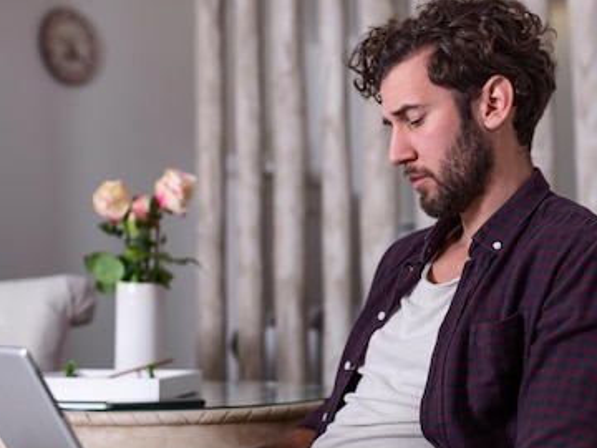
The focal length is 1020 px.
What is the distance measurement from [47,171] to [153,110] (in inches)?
31.9

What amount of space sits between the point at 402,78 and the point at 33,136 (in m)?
2.94

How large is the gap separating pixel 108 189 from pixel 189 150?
8.68 ft

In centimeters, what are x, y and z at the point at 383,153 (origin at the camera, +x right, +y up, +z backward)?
(24, 20, -292)

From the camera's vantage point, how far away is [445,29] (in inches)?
57.3

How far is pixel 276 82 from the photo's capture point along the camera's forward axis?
3122 millimetres

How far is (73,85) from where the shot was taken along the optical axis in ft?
14.3

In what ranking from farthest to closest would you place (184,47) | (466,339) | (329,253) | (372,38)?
(184,47)
(329,253)
(372,38)
(466,339)

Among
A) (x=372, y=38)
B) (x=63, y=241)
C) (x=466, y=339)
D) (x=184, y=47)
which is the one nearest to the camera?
(x=466, y=339)

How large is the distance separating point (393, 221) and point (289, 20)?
2.33 feet

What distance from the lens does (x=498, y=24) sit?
1471 millimetres

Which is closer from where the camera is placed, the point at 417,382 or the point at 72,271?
the point at 417,382

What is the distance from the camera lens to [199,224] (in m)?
3.24

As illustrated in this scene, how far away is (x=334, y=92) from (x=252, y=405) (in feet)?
4.45

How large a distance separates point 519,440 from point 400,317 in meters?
0.42

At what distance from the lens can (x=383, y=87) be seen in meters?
1.50

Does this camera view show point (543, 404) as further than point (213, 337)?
No

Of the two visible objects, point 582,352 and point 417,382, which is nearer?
point 582,352

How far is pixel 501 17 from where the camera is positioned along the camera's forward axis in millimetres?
1487

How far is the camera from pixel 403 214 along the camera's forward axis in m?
5.97

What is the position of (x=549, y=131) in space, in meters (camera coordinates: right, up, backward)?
(0.66, 0.24, -2.70)

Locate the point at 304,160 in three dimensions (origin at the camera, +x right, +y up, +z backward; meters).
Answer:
(0.02, 0.20, -3.13)

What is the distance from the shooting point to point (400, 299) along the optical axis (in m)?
1.59
